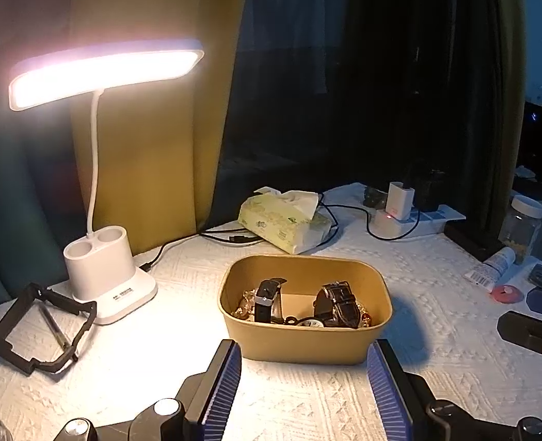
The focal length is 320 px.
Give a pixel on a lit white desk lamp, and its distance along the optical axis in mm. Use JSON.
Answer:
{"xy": [110, 282], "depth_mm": 355}

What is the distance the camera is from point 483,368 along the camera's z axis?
0.829 ft

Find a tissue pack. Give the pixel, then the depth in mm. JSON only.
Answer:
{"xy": [288, 222], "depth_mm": 446}

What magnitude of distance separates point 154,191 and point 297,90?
0.44 meters

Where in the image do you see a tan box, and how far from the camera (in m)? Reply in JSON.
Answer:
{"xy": [303, 344], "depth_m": 0.262}

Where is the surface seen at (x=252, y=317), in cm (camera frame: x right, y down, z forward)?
(-2.1, 10.2, 32.9)

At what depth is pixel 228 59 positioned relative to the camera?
1.314 feet

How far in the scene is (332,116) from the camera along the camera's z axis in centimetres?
76.5

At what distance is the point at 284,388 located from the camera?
0.25 metres

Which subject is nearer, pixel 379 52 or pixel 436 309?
pixel 436 309

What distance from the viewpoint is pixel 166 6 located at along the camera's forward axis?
31.1cm

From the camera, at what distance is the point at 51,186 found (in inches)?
13.64

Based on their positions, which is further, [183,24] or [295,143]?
[295,143]

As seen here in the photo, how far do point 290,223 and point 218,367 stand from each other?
1.168 feet

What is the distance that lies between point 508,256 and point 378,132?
0.56 m

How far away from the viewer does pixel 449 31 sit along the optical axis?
0.83 meters

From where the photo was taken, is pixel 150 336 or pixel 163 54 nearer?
pixel 163 54

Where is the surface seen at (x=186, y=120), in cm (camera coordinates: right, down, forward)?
(-11.7, -13.8, 41.0)

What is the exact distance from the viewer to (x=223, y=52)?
0.39 m

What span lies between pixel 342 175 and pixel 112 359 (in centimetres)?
65.7
